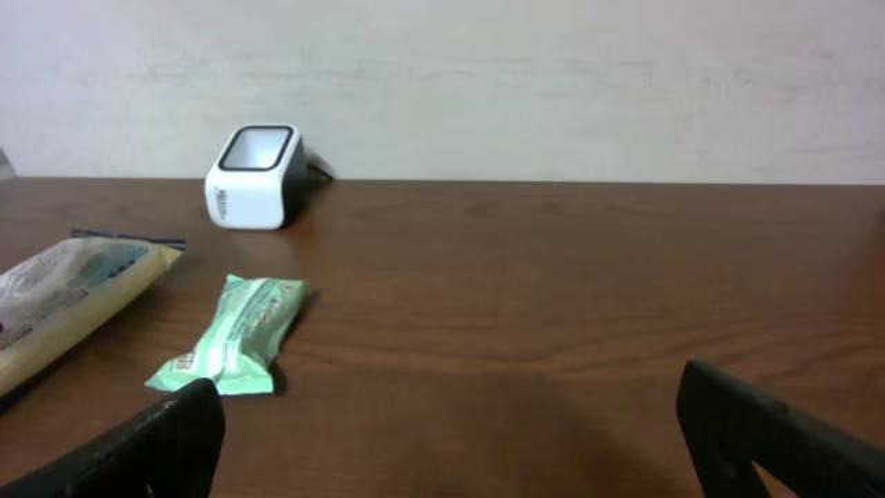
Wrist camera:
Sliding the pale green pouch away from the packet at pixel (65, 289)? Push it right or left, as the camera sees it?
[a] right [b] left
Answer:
a
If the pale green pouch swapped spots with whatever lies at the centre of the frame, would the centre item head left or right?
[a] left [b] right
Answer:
a
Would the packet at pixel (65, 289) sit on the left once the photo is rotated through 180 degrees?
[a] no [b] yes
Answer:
a
